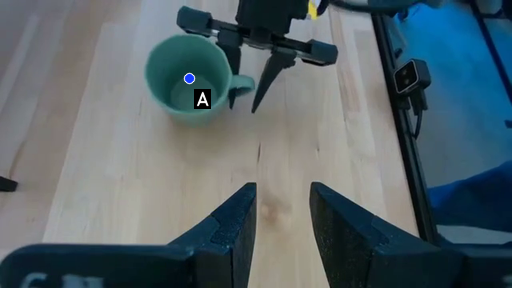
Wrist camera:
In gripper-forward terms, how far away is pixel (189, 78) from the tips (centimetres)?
27.8cm

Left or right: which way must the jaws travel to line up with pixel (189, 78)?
Left

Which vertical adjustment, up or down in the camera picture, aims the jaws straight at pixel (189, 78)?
Up

